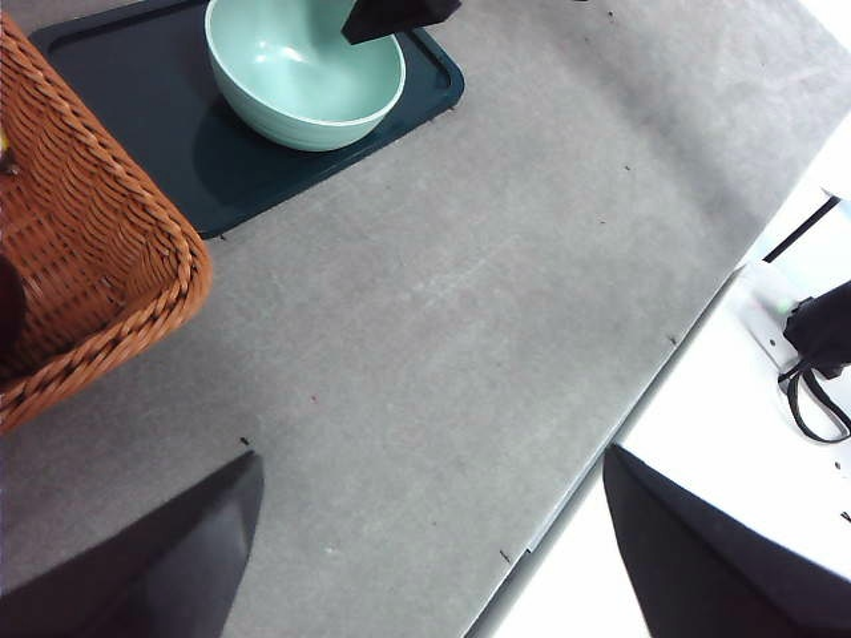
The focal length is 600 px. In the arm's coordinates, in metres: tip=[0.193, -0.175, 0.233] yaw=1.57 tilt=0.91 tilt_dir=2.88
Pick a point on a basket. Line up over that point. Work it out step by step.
Basket: at (113, 266)
Spot straight below the gripper: (302, 582)
Offset right in the picture: about -0.115 m
Offset up in the picture: about 0.142 m
Picture right, in the arm's axes = (cos(yaw), sin(yaw)) = (cos(1.57), sin(1.57)) = (0.001, 1.000)
Picture up, in the arm's axes = (-sin(yaw), cos(yaw)) = (-1.000, 0.001)
Move = offset right * picture right + offset up * picture up = -0.115 * (0.001, 1.000) + 0.142 * (-1.000, 0.001) = (-0.142, -0.115) m
Target = tip + move = (0.193, -0.175) + (-0.142, -0.115) = (0.051, -0.290) m
Length of the move = sqrt((-0.142)^2 + (-0.115)^2) = 0.183 m
Lined up to begin with (within 0.02 m)? 0.183 >= 0.02, so no
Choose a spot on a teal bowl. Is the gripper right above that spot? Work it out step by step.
Teal bowl: at (311, 92)
Spot straight below the gripper: (302, 582)
Offset right in the picture: about -0.029 m
Offset up in the picture: about 0.314 m
Picture right, in the arm's axes = (cos(yaw), sin(yaw)) = (cos(1.57), sin(1.57)) = (0.001, 1.000)
Picture up, in the arm's axes = (-sin(yaw), cos(yaw)) = (-1.000, 0.001)
Move = offset right * picture right + offset up * picture up = -0.029 * (0.001, 1.000) + 0.314 * (-1.000, 0.001) = (-0.314, -0.029) m
Target = tip + move = (0.193, -0.175) + (-0.314, -0.029) = (-0.121, -0.204) m
Length of the move = sqrt((-0.314)^2 + (-0.029)^2) = 0.315 m
Lined up (within 0.02 m)? 0.315 >= 0.02, so no
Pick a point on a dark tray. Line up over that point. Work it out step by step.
Dark tray: at (134, 60)
Spot straight below the gripper: (302, 582)
Offset right in the picture: about -0.139 m
Offset up in the picture: about 0.298 m
Picture right, in the arm's axes = (cos(yaw), sin(yaw)) = (cos(1.57), sin(1.57)) = (0.001, 1.000)
Picture up, in the arm's axes = (-sin(yaw), cos(yaw)) = (-1.000, 0.001)
Move = offset right * picture right + offset up * picture up = -0.139 * (0.001, 1.000) + 0.298 * (-1.000, 0.001) = (-0.298, -0.139) m
Target = tip + move = (0.193, -0.175) + (-0.298, -0.139) = (-0.105, -0.314) m
Length of the move = sqrt((-0.298)^2 + (-0.139)^2) = 0.329 m
Lined up to begin with (within 0.02 m)? 0.329 >= 0.02, so no
